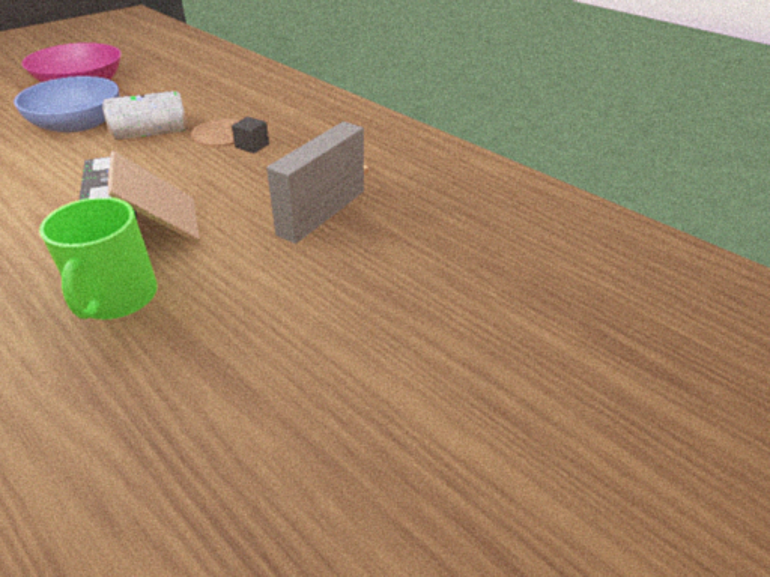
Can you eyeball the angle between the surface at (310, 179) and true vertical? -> 0 degrees
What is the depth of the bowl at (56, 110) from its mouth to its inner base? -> 42 mm
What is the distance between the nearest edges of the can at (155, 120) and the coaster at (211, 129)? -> 9 mm
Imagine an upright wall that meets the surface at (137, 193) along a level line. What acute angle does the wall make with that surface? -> 44 degrees
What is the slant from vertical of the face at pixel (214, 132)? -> 90 degrees
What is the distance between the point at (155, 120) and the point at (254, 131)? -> 174 mm
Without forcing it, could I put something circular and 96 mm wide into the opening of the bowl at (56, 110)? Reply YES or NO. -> YES
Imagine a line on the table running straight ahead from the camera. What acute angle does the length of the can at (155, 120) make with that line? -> 68 degrees
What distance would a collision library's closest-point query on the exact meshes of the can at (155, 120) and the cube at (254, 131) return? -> 96 mm
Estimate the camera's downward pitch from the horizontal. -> 42 degrees
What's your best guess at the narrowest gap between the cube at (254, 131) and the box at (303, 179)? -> 182 mm
